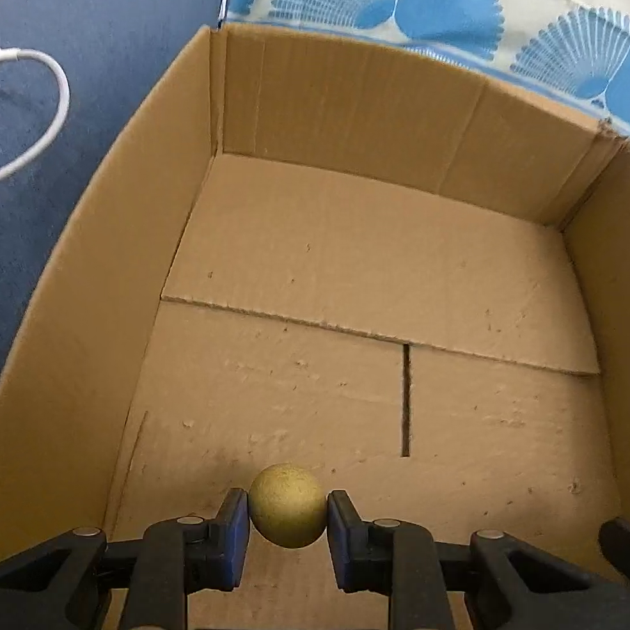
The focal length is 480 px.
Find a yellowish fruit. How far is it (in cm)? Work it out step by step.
Location: (288, 504)
Edge pixels: (283, 464), (292, 548)
Apparent size = sqrt((292 - 283)**2 + (548 - 464)**2) = 84 px
Physical size ~ 2.5 cm
Depth = focal length * physical size / apparent size = 480 * 2.5 / 84 = 14.3 cm
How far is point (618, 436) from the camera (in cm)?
22.8
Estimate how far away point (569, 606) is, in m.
0.061
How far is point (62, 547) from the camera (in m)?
0.084
